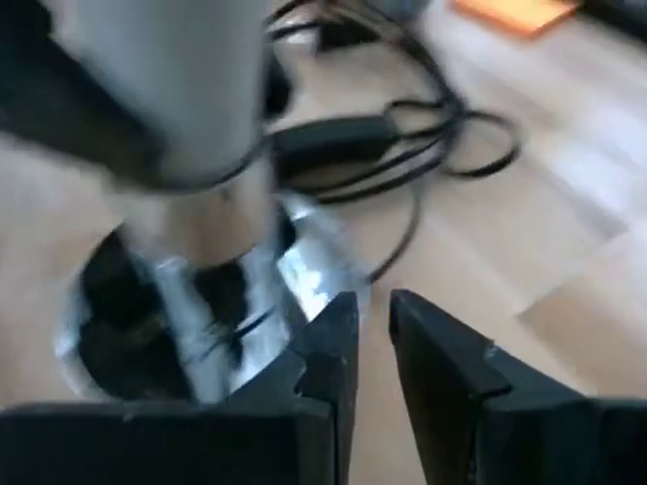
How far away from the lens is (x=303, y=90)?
26.5cm

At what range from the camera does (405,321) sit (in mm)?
91

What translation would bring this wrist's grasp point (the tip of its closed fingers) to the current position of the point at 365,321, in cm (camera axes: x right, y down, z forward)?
(0.2, 1.1, 5.7)

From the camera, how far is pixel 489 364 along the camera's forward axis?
0.221ft

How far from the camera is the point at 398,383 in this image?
14.9 cm

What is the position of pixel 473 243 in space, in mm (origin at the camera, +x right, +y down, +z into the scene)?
(66, 0, 192)

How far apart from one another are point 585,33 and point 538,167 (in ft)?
0.606

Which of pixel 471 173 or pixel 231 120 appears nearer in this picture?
pixel 231 120

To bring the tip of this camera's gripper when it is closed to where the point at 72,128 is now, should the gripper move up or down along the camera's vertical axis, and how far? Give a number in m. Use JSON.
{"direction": "up", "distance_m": 0.040}

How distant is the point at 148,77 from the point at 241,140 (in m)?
0.024

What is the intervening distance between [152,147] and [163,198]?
0.016 metres

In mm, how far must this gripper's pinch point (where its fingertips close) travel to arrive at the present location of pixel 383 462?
53

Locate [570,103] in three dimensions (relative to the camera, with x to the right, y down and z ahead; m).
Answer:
(0.154, -0.087, 0.268)

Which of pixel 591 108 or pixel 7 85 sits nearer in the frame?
pixel 7 85

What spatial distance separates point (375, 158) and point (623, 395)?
0.477 ft

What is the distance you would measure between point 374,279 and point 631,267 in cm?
11.3

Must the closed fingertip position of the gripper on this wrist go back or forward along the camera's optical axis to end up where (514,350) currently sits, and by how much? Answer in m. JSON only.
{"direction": "forward", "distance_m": 0.049}

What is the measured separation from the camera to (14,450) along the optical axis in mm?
36

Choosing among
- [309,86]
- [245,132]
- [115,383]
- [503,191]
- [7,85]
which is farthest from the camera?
[309,86]

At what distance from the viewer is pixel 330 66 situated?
0.935 ft

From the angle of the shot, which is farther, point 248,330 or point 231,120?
point 248,330

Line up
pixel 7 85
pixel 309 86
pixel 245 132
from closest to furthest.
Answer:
pixel 7 85
pixel 245 132
pixel 309 86

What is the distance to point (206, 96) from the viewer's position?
8.6cm

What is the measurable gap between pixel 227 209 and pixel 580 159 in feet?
0.684

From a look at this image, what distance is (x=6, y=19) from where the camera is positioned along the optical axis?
0.243ft

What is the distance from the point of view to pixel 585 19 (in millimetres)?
347

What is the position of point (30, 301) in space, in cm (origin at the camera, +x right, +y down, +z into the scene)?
(-10.9, 2.2, 16.6)
